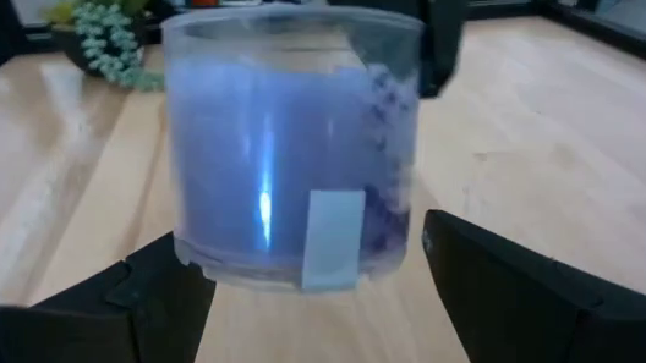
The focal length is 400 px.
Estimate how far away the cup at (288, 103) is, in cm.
6.4
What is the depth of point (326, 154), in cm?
6.3
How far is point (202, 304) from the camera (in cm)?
9.1
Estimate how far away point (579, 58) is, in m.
0.438
